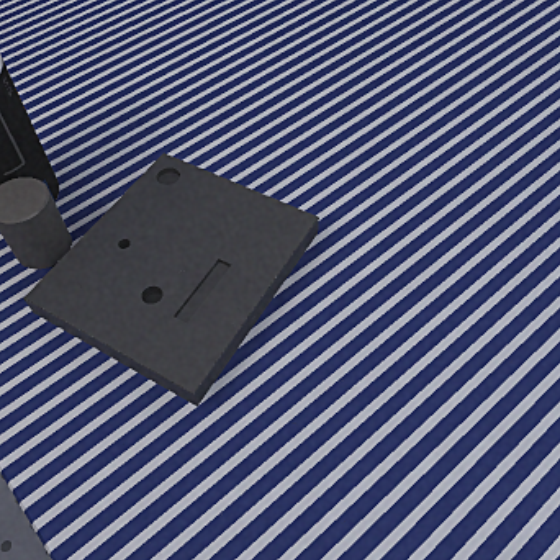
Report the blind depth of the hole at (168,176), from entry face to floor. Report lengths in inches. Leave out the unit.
0.2
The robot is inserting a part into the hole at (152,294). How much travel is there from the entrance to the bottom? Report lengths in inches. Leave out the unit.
0.4
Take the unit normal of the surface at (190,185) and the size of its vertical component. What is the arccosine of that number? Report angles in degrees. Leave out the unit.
0
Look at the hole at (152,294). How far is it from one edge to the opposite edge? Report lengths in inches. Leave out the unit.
0.6
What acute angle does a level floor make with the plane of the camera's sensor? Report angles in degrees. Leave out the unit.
35
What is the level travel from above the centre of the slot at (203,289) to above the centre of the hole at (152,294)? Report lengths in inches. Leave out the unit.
1.4
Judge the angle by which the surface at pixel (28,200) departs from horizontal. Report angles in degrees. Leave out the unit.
0
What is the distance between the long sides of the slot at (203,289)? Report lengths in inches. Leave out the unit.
0.4
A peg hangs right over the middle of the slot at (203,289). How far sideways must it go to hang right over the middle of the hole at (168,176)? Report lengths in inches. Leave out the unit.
4.4
